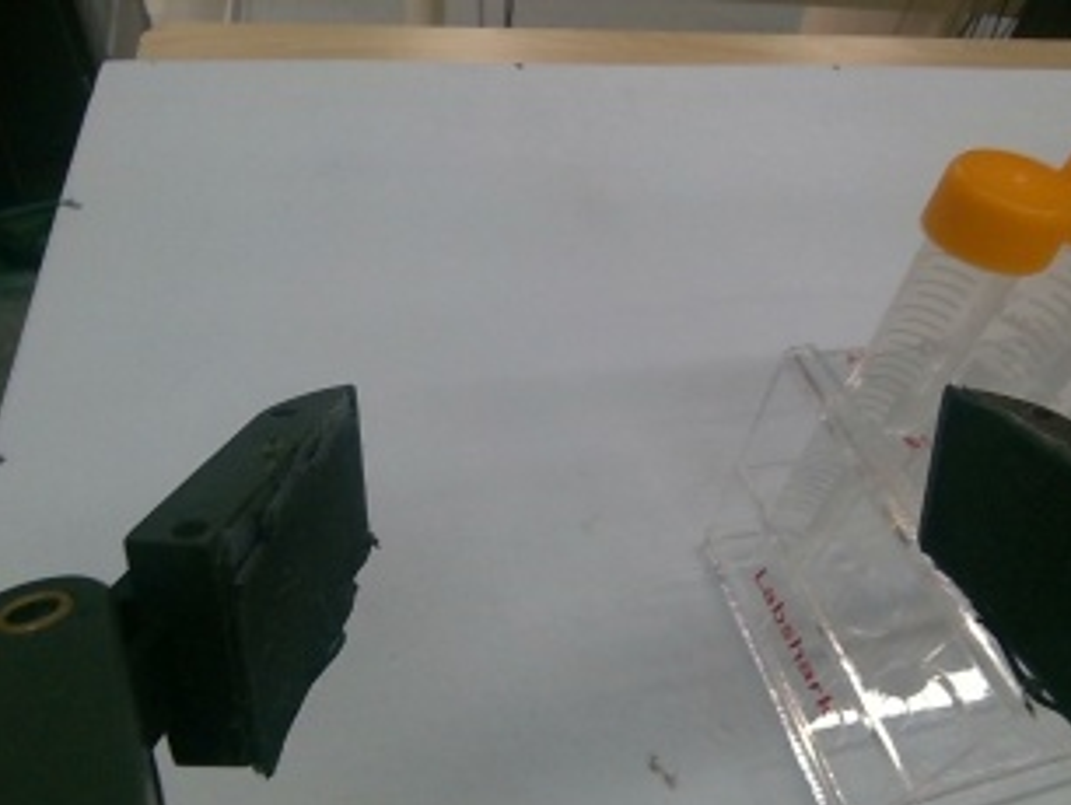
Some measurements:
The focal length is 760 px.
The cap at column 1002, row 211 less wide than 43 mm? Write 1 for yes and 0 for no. 1
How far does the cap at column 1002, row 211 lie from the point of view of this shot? Close to 114 mm.
